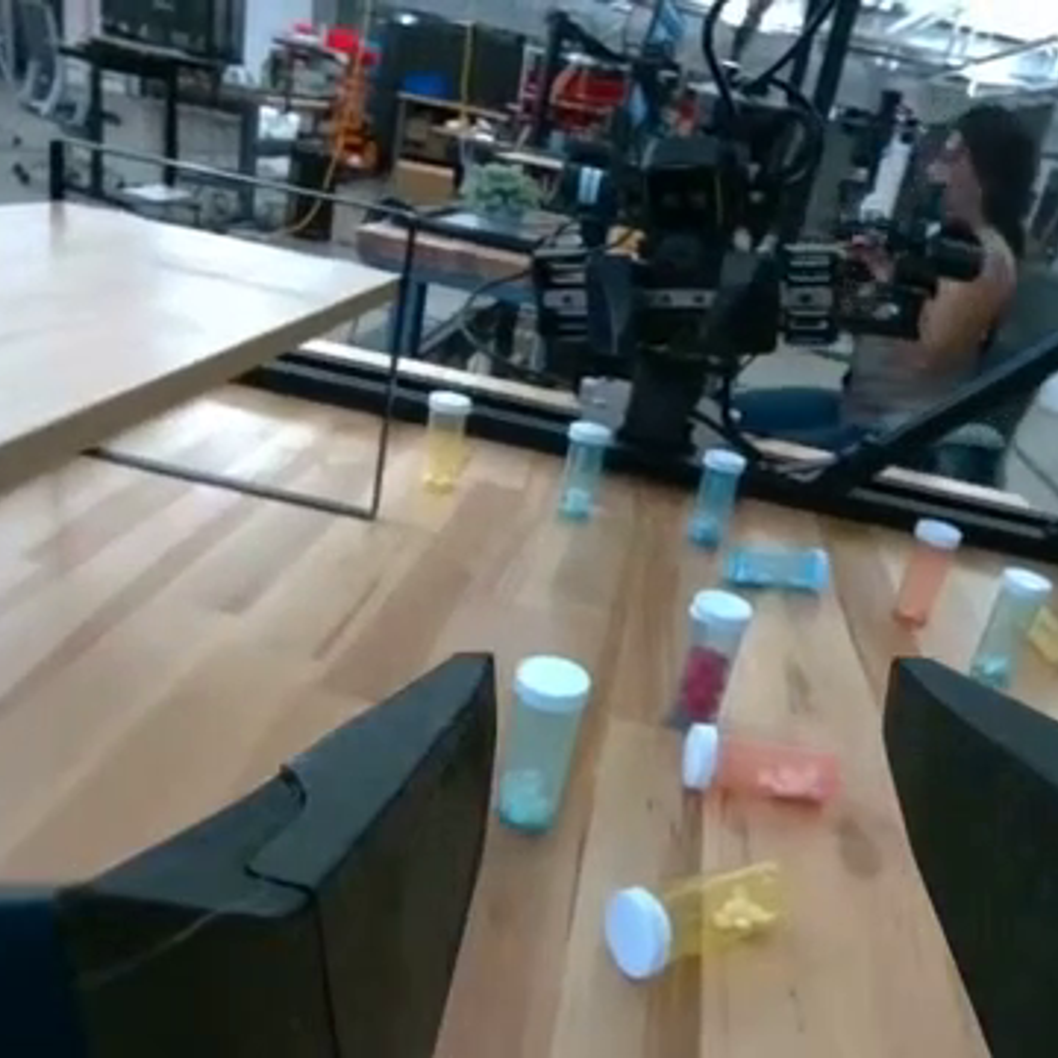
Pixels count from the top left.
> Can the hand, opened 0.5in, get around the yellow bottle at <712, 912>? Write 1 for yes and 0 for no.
0
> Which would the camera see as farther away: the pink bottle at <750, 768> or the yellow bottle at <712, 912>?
pink bottle
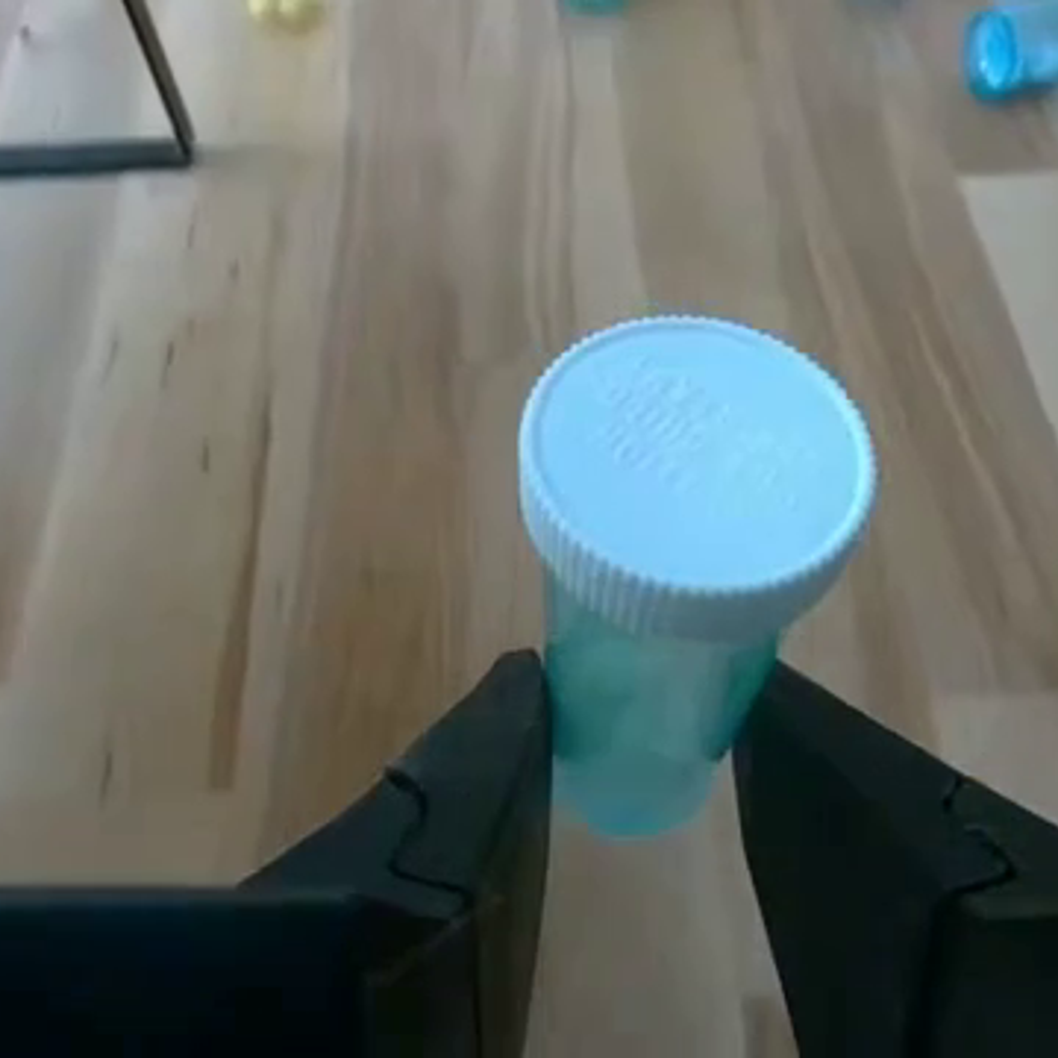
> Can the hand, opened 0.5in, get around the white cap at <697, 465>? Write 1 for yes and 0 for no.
0
